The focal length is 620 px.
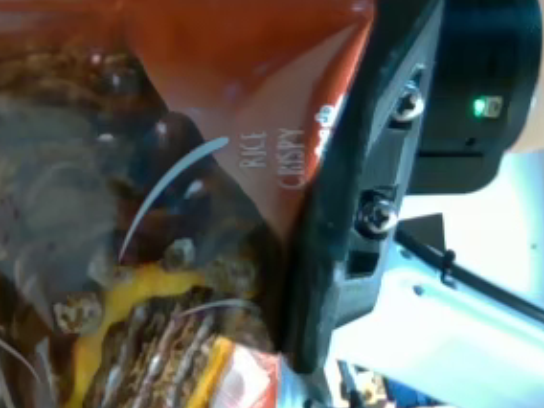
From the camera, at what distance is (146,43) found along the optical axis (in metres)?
0.067

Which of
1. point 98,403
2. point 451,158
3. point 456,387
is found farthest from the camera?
point 456,387

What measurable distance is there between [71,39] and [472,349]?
25.4 centimetres

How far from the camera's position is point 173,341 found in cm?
6.9

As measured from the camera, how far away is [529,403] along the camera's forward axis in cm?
29.5

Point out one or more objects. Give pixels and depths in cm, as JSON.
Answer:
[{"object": "packet", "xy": [127, 181], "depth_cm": 6.9}]

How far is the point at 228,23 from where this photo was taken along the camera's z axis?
0.224 ft

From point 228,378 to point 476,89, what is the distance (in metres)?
0.156

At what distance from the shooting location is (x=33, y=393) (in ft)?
0.220

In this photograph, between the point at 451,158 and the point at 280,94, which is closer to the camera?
the point at 280,94

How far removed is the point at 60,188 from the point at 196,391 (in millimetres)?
28

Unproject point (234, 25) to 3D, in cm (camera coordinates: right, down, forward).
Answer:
(-0.4, -1.9, 6.8)

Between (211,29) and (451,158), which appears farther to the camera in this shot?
(451,158)

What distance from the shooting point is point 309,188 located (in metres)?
0.072

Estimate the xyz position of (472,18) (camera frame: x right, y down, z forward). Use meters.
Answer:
(0.057, -0.054, 0.201)

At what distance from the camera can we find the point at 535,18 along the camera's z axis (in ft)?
0.669

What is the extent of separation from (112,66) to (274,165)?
21mm

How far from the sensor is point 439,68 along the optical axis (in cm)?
20.1
